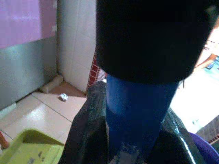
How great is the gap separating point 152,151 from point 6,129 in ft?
3.306

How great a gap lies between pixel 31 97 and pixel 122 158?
3.663 feet

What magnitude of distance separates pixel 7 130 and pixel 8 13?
0.637 m

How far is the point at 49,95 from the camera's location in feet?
3.518

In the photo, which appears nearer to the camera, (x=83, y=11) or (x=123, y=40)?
(x=123, y=40)

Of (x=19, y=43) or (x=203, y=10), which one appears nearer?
(x=203, y=10)

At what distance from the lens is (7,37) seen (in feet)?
2.089

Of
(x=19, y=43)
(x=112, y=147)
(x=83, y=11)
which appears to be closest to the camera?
(x=112, y=147)

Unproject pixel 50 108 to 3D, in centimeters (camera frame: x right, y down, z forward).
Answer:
(-41.3, 20.5, 98.7)

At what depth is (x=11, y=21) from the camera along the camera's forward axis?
0.621m

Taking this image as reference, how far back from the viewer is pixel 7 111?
0.867 m

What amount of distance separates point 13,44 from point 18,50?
4.9 centimetres

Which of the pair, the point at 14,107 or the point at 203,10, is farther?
the point at 14,107

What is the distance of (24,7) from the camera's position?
0.647 metres

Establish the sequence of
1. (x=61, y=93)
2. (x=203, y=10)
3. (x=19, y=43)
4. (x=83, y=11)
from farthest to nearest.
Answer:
1. (x=61, y=93)
2. (x=83, y=11)
3. (x=19, y=43)
4. (x=203, y=10)

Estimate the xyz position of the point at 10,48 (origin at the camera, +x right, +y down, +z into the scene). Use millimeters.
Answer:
(-479, -155, 681)

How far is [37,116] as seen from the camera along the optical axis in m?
0.917

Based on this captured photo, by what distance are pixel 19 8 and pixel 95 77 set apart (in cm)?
59.0

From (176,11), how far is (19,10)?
786 millimetres

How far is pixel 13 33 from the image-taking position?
653mm

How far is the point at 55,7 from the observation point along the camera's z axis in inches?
31.91

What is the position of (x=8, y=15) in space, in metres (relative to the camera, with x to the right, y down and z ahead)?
(-0.430, -0.274, 0.601)

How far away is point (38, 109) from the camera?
0.957 meters
